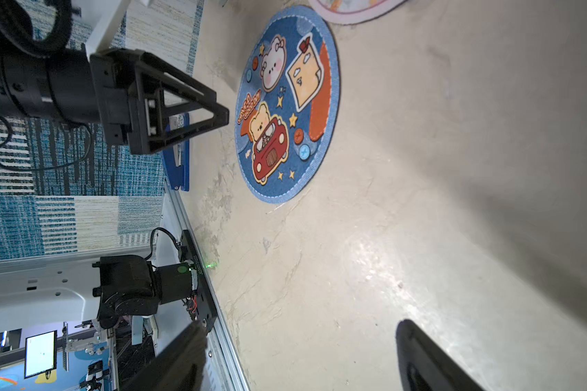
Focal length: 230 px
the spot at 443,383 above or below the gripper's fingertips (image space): Below.
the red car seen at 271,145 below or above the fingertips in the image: Above.
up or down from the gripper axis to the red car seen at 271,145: Up.
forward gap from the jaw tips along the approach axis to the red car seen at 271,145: 20.0 centimetres.
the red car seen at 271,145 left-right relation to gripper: Left.
